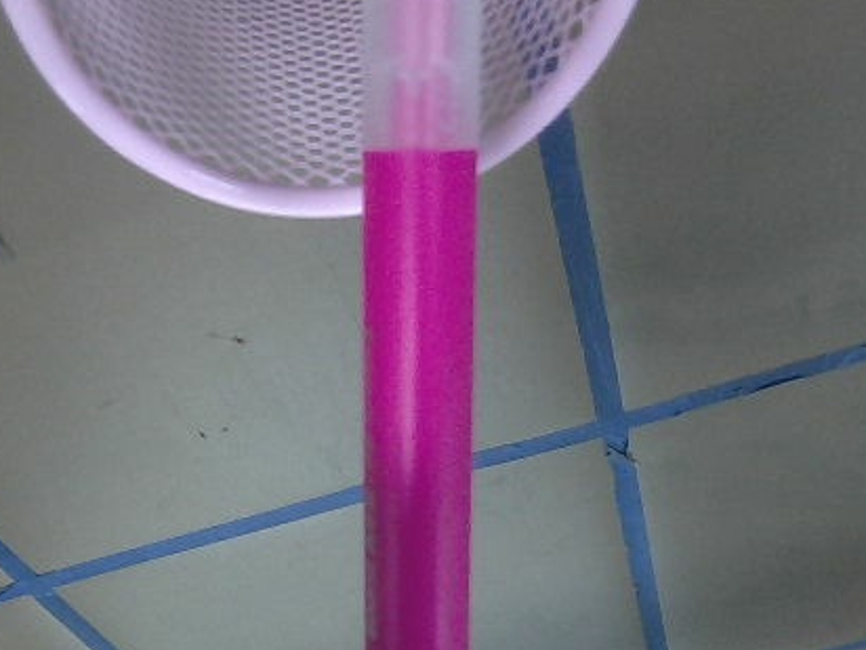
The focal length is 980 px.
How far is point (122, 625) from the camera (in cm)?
43.0
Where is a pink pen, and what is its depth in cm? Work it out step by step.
Location: (421, 434)
Edge pixels: (364, 341), (473, 343)
Size in pixels = √((473 − 364)² + (343 − 341)²) = 109 px
Actual size ≈ 1.4 cm
Depth = focal length × actual size ÷ size in pixels = 980 × 1.4 ÷ 109 = 12.6 cm
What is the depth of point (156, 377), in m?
0.321
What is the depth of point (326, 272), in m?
0.295
